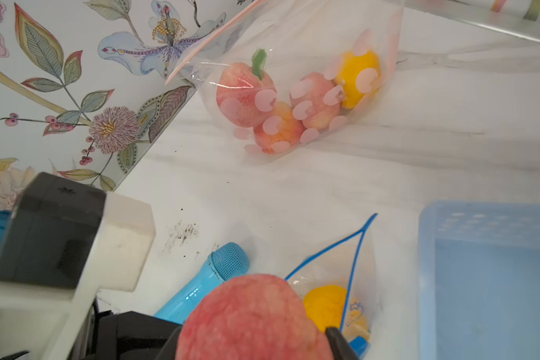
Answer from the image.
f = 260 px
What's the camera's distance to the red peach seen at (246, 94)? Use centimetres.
27.2
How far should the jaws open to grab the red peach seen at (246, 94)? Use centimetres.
6.1
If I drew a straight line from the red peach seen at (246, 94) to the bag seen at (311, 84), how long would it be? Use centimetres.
7.4
